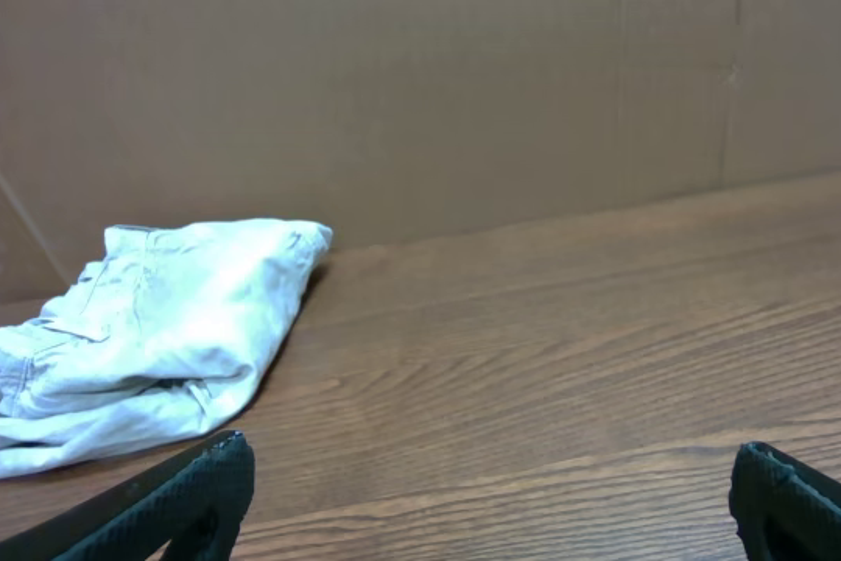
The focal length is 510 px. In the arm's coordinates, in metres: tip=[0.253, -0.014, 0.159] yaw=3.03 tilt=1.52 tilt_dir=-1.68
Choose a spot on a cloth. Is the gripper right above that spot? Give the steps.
Cloth: pixel (136, 365)
Where the gripper would land: below the image
Gap right in the image ≈ -0.266 m
Gap up in the image ≈ 0.214 m
Image right, in the arm's axes = (cos(yaw), sin(yaw)) = (cos(3.03), sin(3.03)) = (-0.994, 0.111)
Image up, in the arm's axes = (-sin(yaw), cos(yaw)) = (-0.111, -0.994)
Move = gap right × image right + gap up × image up = -0.266 × (-0.994, 0.111) + 0.214 × (-0.111, -0.994) = (0.241, -0.242) m
New position = tip + move = (0.253, -0.014) + (0.241, -0.242) = (0.494, -0.256) m
Length of the move = √(0.241² + (-0.242)²) = 0.342 m
Lined up (within 0.02 m)? 0.342 ≥ 0.02, so no
